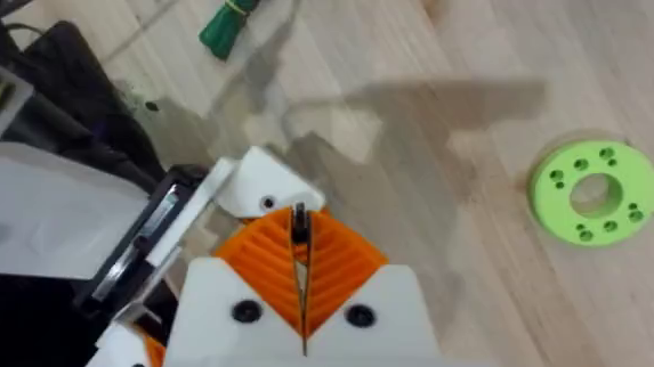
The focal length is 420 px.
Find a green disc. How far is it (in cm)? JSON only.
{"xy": [597, 227], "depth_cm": 34.2}
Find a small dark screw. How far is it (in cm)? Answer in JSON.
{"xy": [247, 309], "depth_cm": 13.9}
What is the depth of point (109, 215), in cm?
20.3
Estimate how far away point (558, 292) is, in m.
0.380
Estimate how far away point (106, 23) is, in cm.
40.7
